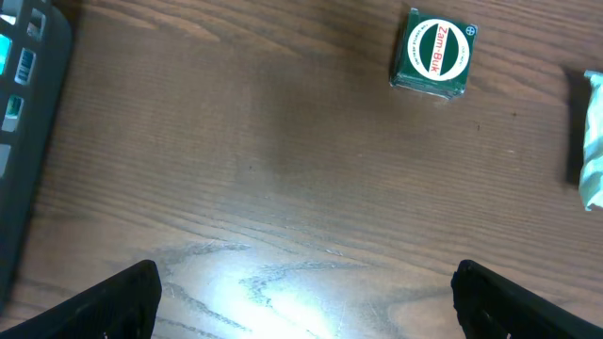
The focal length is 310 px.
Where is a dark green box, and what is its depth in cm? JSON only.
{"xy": [434, 55], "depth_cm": 26.6}
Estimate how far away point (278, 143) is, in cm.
28.3
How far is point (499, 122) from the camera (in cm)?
29.0
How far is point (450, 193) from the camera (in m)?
0.28
